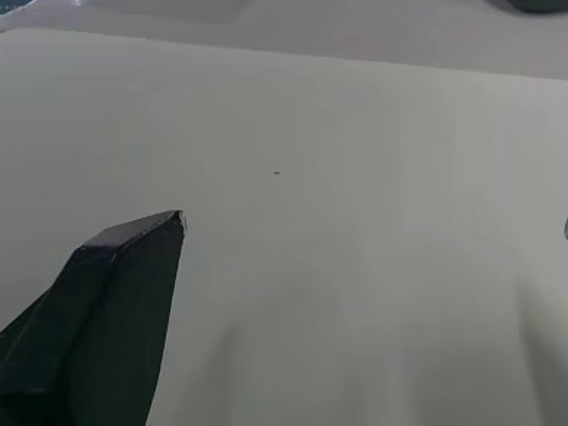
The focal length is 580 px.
Q1. depth from camera for the spot at column 516, row 394
(in millimeters) A rough figure will do. Number only.
A1. 120

Q2. Depth of the spot at column 290, row 267 from the viewer in millimeters? A rough figure will do. Number only.
A2. 148

Q3. From where this photo was taken, how far away is the spot at column 278, row 169 in millimeters? A rough figure will do. Number only.
A3. 181

Q4. Out of the spot at column 514, row 385 and the spot at column 444, row 82, which is closer in?
A4. spot at column 514, row 385

Q5. If I'm looking through this camera, how far away is the spot at column 491, row 328 in millimeters? A rough figure will do. Number only.
A5. 132

Q6. Estimate the distance between the camera and the spot at column 300, row 346. (in millimeters) A rough figure will do. Number only.
A6. 131

Q7. Tell me the distance between the spot at column 516, row 394 and the spot at column 444, row 82. (in millimeters) A rough figure will do. Number only.
A7. 136

